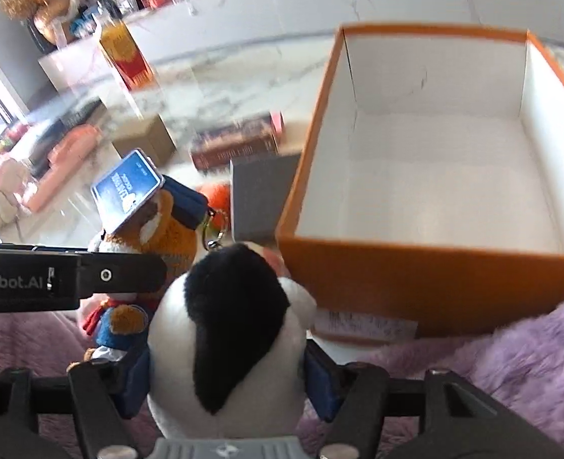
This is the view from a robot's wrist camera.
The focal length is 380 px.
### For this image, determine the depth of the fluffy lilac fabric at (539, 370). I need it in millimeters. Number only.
133

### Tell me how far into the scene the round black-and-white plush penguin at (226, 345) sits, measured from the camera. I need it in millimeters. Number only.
104

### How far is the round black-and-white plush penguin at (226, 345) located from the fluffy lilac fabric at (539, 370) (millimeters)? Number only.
141

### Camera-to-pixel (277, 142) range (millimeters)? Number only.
390

